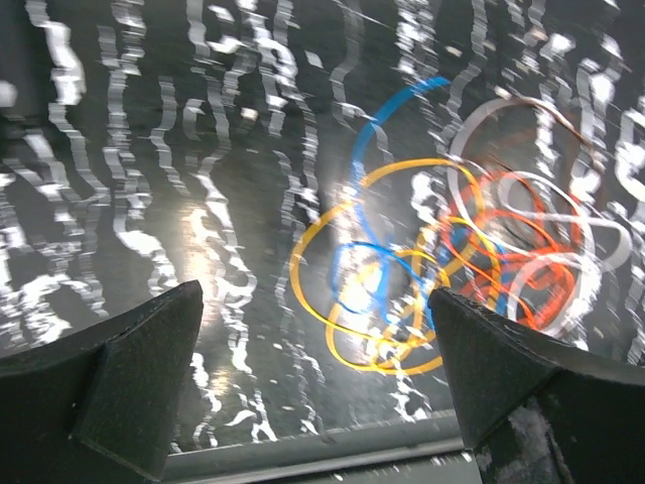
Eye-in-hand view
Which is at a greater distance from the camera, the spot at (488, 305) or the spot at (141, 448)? The spot at (488, 305).
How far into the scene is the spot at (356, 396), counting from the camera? I'd estimate 322 mm.
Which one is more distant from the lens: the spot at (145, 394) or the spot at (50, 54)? I think the spot at (50, 54).
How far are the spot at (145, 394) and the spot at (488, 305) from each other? Roughly 284 mm.
